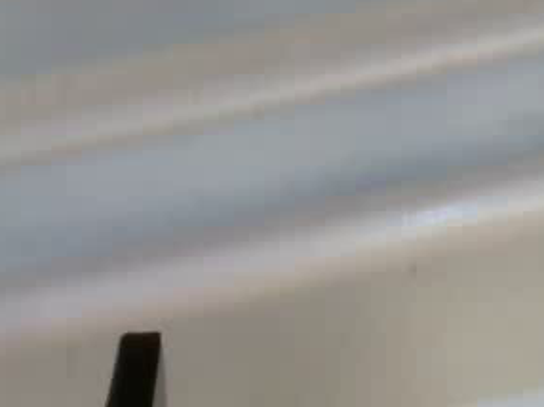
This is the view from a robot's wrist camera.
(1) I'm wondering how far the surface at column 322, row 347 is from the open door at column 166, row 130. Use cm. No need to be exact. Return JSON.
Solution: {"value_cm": 14}
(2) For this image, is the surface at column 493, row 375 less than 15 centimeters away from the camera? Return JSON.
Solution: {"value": false}
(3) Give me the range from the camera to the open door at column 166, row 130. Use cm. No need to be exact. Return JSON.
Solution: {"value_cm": 25}
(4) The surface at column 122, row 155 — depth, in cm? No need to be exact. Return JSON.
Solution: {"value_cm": 42}
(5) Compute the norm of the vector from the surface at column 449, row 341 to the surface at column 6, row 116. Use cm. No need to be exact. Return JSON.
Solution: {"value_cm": 18}
